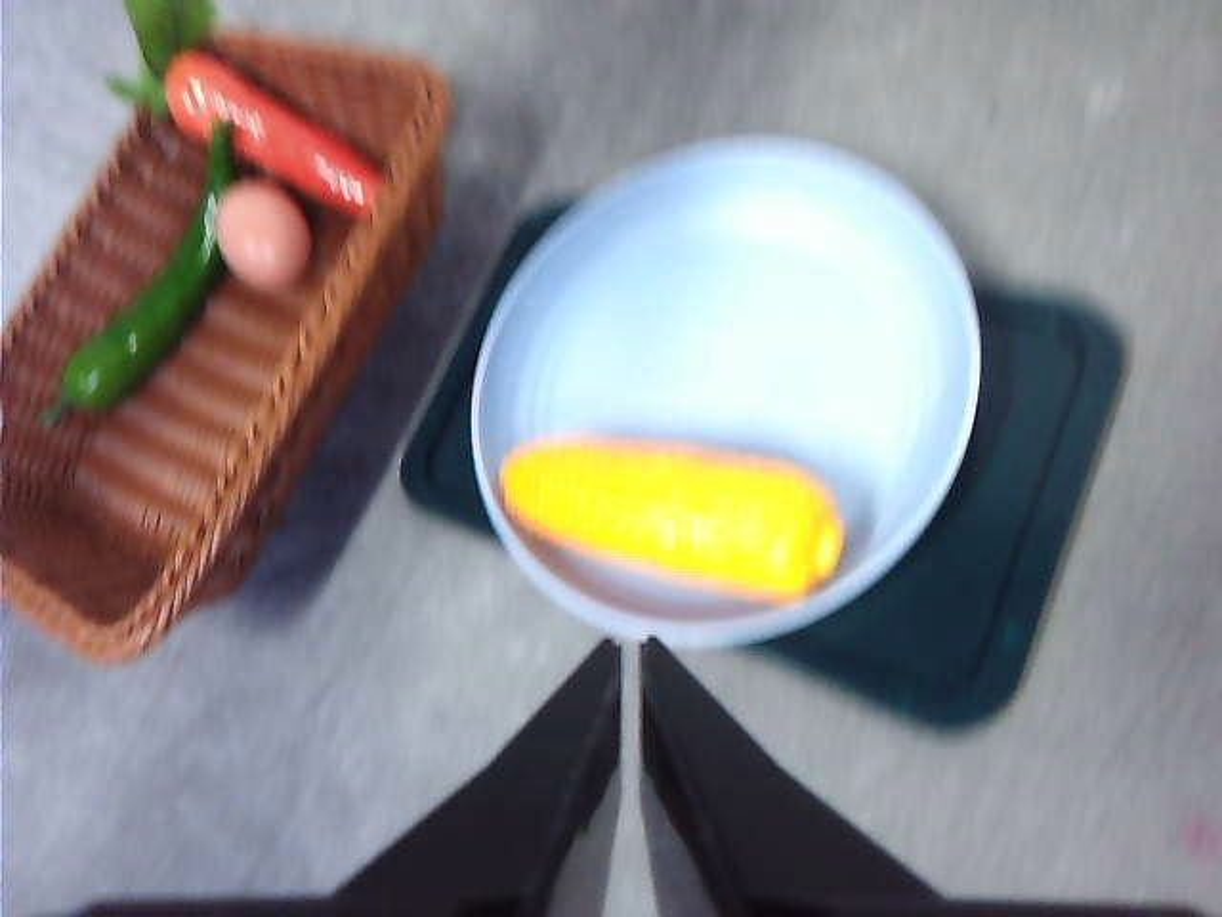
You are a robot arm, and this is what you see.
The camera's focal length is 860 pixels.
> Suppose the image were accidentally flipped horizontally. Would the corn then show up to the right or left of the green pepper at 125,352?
left
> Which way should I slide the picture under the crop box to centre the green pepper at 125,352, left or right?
right
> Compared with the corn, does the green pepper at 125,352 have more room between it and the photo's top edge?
no
